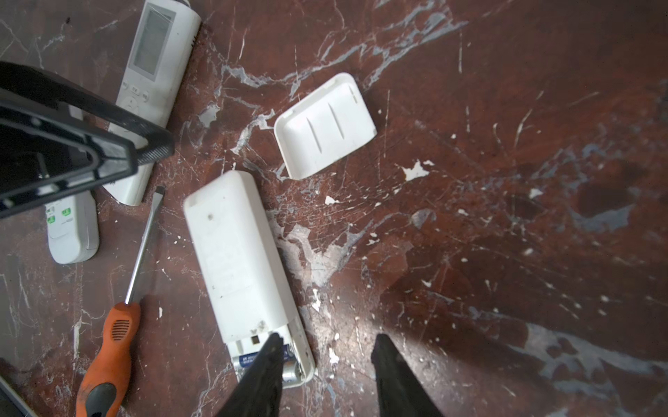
Which way, right or left, would I slide the gripper in a photo edit to move it toward the long white remote seen at (x=170, y=22)?
Answer: left
If this image were projected onto a see-through screen, is the long white remote seen at (x=170, y=22) on the right or left for viewers behind the screen?
Answer: right
